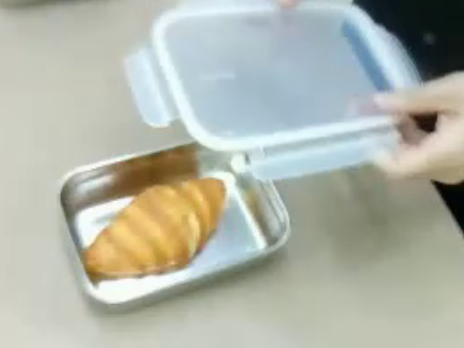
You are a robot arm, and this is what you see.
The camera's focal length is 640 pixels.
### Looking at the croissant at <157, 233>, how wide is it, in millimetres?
74

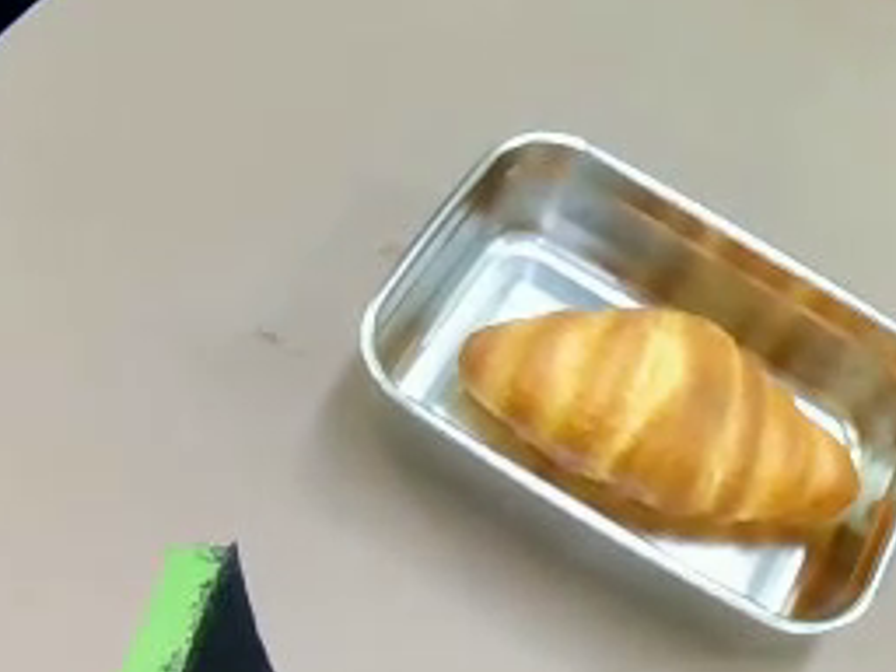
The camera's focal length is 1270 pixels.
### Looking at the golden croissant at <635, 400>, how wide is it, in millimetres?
71

